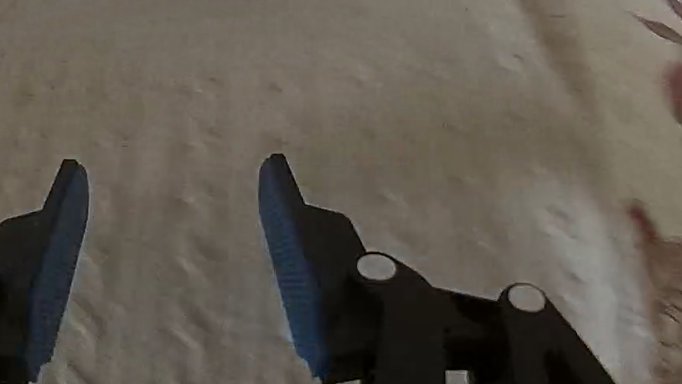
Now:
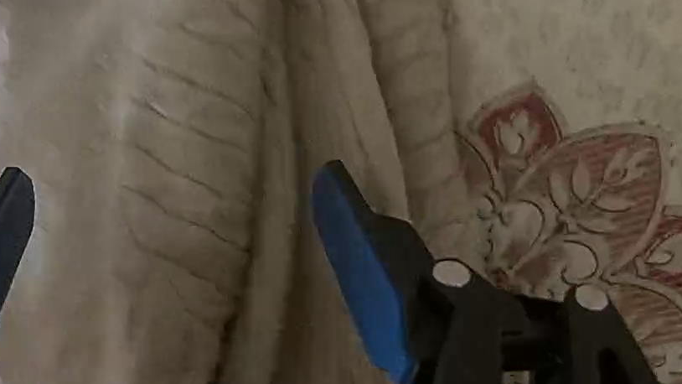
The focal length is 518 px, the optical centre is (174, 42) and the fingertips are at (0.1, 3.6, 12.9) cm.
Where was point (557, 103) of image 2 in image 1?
[654, 215]
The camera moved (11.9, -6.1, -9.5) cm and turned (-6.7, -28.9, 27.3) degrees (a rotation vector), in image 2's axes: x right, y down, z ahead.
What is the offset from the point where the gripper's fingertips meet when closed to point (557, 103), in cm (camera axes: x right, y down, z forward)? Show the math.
Match in image 1: (654, 215)
Lens distortion: too large to triangulate
Estimated depth ≈ 11.2 cm
Right of the camera ≈ 10.4 cm
Down from the camera ≈ 1.7 cm
Offset = (right, down, depth) - fingertips = (10.4, 1.7, 11.2) - (0.1, 3.6, 12.9) = (10.3, -1.9, -1.7) cm
Between the fingers? no
